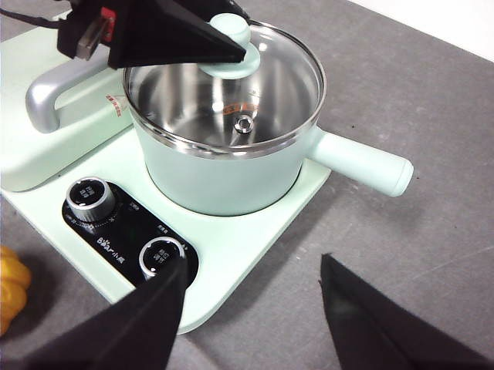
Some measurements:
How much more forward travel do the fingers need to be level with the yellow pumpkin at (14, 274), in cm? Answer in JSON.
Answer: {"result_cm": 13.0}
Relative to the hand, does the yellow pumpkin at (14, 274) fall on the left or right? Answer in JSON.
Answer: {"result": "left"}
